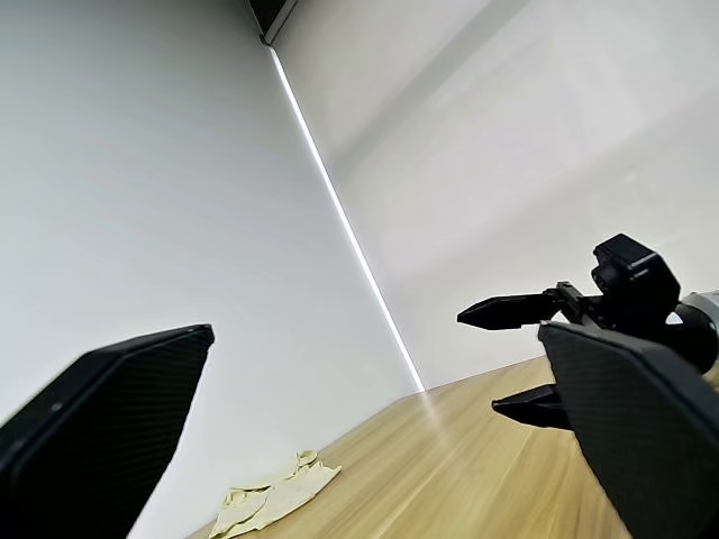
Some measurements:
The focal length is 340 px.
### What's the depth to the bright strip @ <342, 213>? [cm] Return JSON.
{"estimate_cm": 117}

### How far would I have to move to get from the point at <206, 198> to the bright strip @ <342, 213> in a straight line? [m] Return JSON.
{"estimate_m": 0.45}

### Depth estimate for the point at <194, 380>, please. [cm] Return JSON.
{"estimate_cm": 9}

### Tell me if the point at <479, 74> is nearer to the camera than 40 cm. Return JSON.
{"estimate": false}

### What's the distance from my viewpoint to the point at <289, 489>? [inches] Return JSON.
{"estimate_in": 24}

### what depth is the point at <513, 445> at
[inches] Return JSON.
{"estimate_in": 17}

